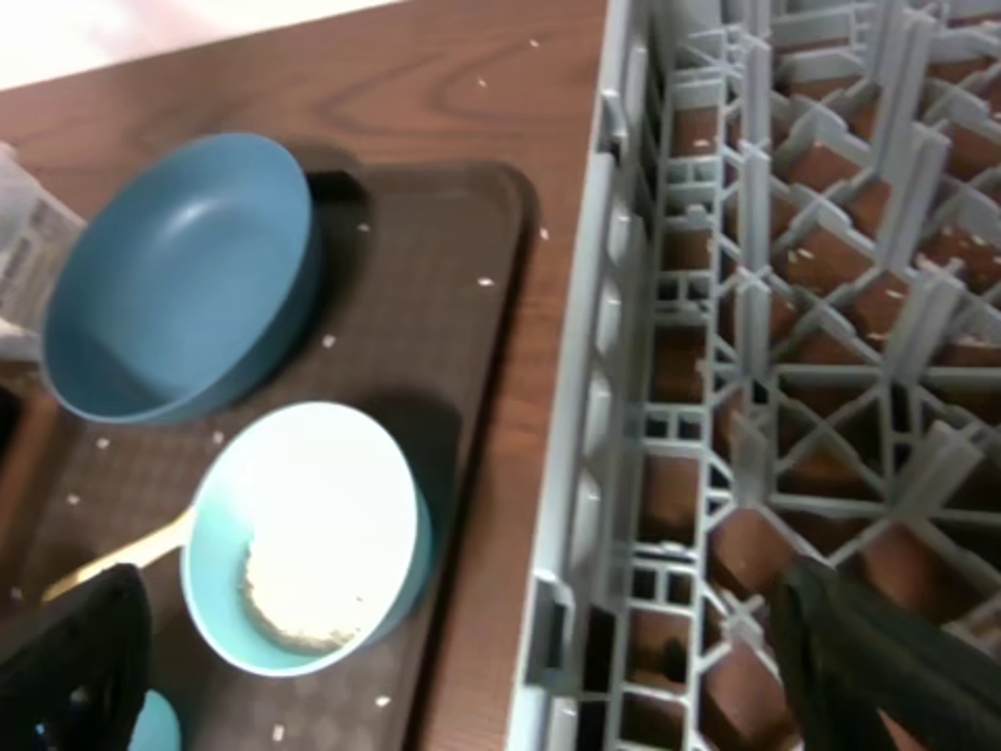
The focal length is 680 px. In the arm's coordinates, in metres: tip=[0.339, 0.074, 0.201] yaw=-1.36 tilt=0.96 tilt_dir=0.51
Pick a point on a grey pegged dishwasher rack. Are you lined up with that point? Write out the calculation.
Grey pegged dishwasher rack: pixel (841, 384)
Spot straight below the gripper: (647, 683)
Gap right in the image ~ 0.091 m
Gap up in the image ~ 0.110 m
Image right, in the arm's axes = (cos(yaw), sin(yaw)) = (cos(-1.36), sin(-1.36)) = (0.209, -0.978)
Image up, in the arm's axes = (-sin(yaw), cos(yaw)) = (0.978, 0.209)
Move = gap right * image right + gap up * image up = 0.091 * (0.209, -0.978) + 0.110 * (0.978, 0.209) = (0.127, -0.066) m
Target = tip + move = (0.339, 0.074) + (0.127, -0.066) = (0.466, 0.008) m
Length of the move = sqrt(0.127**2 + (-0.066)**2) = 0.143 m
Lined up (within 0.02 m)? 0.143 >= 0.02, so no
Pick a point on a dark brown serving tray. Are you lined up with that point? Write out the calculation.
Dark brown serving tray: pixel (424, 226)
Spot straight below the gripper: (647, 683)
Gap right in the image ~ -0.101 m
Gap up in the image ~ 0.251 m
Image right, in the arm's axes = (cos(yaw), sin(yaw)) = (cos(-1.36), sin(-1.36)) = (0.209, -0.978)
Image up, in the arm's axes = (-sin(yaw), cos(yaw)) = (0.978, 0.209)
Move = gap right * image right + gap up * image up = -0.101 * (0.209, -0.978) + 0.251 * (0.978, 0.209) = (0.224, 0.151) m
Target = tip + move = (0.339, 0.074) + (0.224, 0.151) = (0.563, 0.225) m
Length of the move = sqrt(0.224**2 + 0.151**2) = 0.270 m
Lined up (within 0.02 m)? 0.270 >= 0.02, so no
